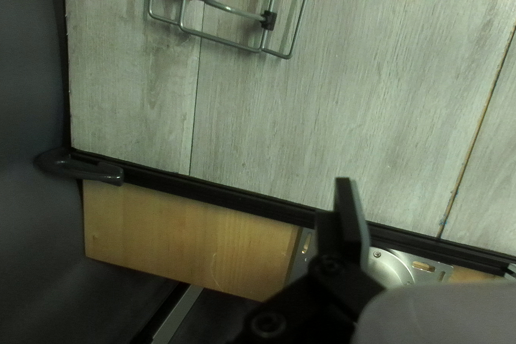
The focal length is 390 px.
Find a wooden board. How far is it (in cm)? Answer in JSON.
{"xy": [214, 247], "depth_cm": 51.6}
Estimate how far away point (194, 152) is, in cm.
47.1
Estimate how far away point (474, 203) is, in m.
0.440
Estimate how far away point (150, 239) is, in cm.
52.7
